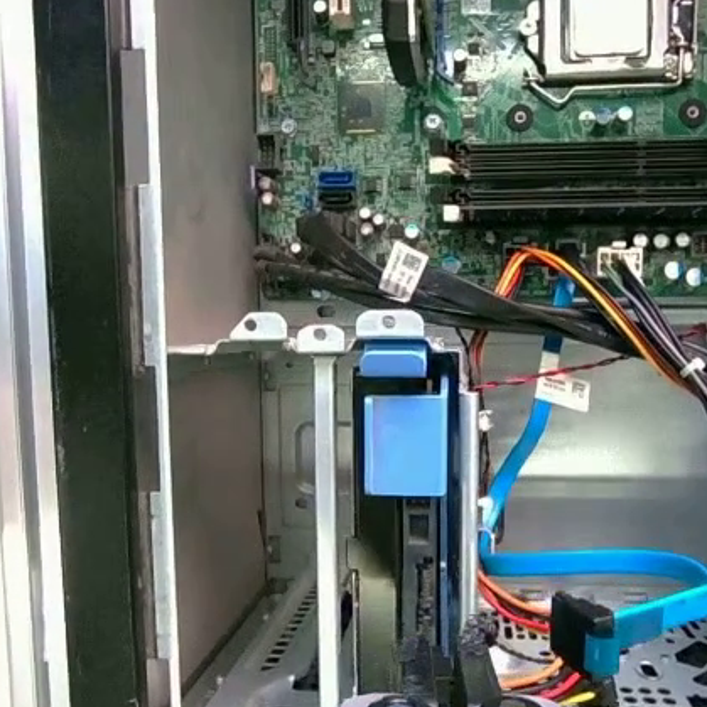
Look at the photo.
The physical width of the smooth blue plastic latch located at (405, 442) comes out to 2.1 cm.
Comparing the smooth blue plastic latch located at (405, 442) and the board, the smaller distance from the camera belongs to the smooth blue plastic latch.
